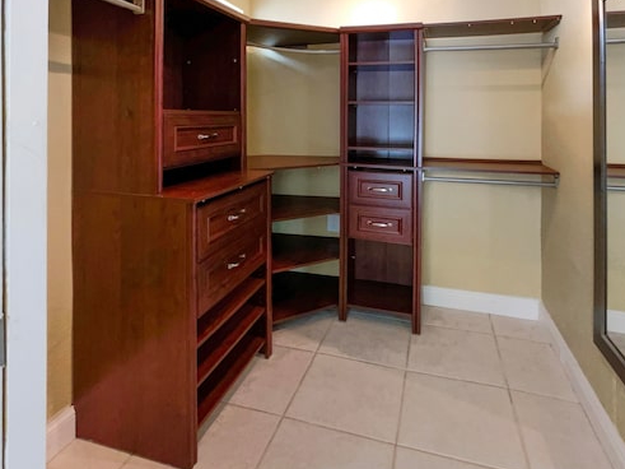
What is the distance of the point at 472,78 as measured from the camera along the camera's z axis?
117 inches

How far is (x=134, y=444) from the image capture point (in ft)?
5.82

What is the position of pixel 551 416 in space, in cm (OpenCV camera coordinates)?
(109, 83, 201)

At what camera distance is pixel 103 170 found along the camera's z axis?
1692mm

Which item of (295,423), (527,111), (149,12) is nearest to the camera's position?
(149,12)

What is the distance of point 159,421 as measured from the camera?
1720 mm

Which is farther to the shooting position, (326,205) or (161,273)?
(326,205)

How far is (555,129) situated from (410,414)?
1804 millimetres

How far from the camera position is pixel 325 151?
3302mm

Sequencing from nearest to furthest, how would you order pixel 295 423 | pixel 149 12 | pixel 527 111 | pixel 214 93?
pixel 149 12
pixel 295 423
pixel 214 93
pixel 527 111

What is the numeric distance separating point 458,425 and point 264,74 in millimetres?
2657

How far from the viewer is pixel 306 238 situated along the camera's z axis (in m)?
3.34

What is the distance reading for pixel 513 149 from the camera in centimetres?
297

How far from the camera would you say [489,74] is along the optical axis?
9.67ft

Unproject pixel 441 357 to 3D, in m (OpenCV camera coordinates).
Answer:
(0.74, 0.71, 2.55)

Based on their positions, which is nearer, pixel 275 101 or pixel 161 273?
pixel 161 273

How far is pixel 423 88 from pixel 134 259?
86.1 inches

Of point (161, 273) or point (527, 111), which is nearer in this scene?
point (161, 273)

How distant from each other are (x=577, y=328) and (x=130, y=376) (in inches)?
83.1

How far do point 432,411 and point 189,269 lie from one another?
1304 millimetres

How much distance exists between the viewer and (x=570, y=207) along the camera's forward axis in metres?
2.29

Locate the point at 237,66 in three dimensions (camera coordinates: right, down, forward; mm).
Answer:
(-380, -847, 2251)

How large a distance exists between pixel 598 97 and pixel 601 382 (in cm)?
121
